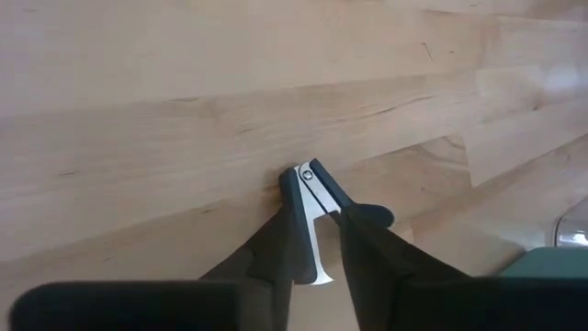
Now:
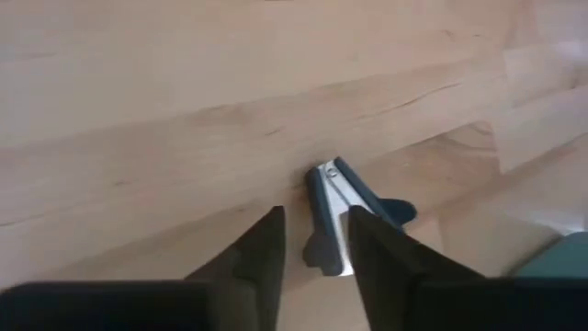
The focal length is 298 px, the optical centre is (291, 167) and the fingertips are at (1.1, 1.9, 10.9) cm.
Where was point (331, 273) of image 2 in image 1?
[304, 281]
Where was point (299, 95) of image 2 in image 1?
[277, 93]
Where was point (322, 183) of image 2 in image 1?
[297, 185]
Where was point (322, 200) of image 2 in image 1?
[297, 203]
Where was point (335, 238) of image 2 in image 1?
[309, 244]
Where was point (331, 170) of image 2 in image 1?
[306, 172]
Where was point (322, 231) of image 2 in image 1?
[296, 236]
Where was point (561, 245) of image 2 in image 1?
[527, 259]
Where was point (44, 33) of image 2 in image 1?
out of view
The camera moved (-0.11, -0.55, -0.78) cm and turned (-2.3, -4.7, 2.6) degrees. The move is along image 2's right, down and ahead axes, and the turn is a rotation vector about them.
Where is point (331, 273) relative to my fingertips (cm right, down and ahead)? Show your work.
In image 1: (304, 281)
Lens distortion: small
With the camera's turn undone = (304, 281) rotated by (2.3, 4.7, -2.6) degrees = (333, 267)
Parallax in y = 267 - 273 = -6 px, too small to triangulate
Depth ≈ 14.1 cm
Right of the camera = (x - centre x) × depth / focal length = (331 - 291) × 14.1 / 298 = 1.9 cm
Down from the camera = (y - centre y) × depth / focal length = (273 - 167) × 14.1 / 298 = 5.0 cm
Offset = (right, down, depth) - fingertips = (1.9, 5.0, 14.1) - (1.1, 1.9, 10.9) = (0.8, 3.1, 3.2) cm
Between the fingers? no
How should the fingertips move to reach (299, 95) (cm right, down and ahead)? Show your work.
In image 1: (277, 93)
Lens distortion: small
With the camera's turn undone = (277, 93) rotated by (2.3, 4.7, -2.6) degrees = (298, 80)
Parallax in y = 80 - 95 = -15 px
Pixels from centre = 80 - 167 = -87 px
Depth = (focal length × move down - pixels from centre × move ahead) / parallax = (298 × (-0.55) - (-87) × (-0.78)) / (-15) = (-163.9 - 67.86) / (-15) = -231.76 / (-15) = 15.5 cm
Right of the camera = (x - centre x) × depth / focal length = (299 - 291) × 15.5 / 298 = 0.4 cm
Down from the camera = (y - centre y) × depth / focal length = (95 - 167) × 15.5 / 298 = -3.7 cm
Offset = (right, down, depth) - fingertips = (0.4, -3.7, 15.5) - (1.1, 1.9, 10.9) = (-0.7, -5.6, 4.6) cm
Between the fingers? no
